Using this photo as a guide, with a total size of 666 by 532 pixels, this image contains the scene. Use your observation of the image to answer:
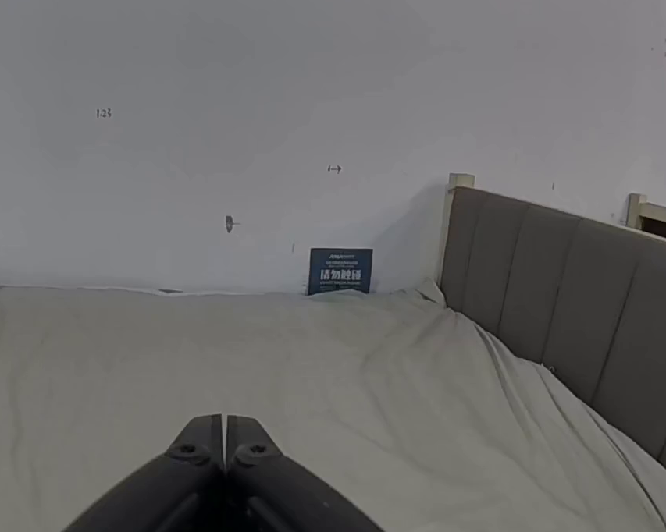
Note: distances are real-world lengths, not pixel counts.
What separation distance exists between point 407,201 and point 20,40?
115.7 centimetres

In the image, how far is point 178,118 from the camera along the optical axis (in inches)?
40.43

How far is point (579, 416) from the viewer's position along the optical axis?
58.4cm

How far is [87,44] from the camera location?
2.993ft

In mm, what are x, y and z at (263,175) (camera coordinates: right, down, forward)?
(-176, -235, 1119)

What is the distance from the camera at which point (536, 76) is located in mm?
1232

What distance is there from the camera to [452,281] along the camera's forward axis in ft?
3.684

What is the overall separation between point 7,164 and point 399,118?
1.082 m

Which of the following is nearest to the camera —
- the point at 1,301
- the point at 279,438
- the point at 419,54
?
the point at 279,438

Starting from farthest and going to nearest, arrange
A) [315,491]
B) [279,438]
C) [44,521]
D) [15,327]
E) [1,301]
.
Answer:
[1,301], [15,327], [279,438], [44,521], [315,491]

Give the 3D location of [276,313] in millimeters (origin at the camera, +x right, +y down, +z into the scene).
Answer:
(-127, 109, 1011)

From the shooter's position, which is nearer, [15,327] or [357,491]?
[357,491]

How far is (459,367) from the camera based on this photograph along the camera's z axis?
79.1cm

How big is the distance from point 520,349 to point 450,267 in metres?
0.366

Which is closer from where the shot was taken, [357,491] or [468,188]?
[357,491]

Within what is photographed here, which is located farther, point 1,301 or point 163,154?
point 163,154

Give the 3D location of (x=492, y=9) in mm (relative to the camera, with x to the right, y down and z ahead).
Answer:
(514, -738, 1144)

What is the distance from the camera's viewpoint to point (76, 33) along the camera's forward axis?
89.5cm

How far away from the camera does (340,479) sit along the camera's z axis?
1.651 feet

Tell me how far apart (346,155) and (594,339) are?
766 millimetres

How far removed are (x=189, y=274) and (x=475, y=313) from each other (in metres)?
0.730

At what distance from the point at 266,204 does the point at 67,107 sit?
592 mm

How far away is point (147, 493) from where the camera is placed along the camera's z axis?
7.1 cm
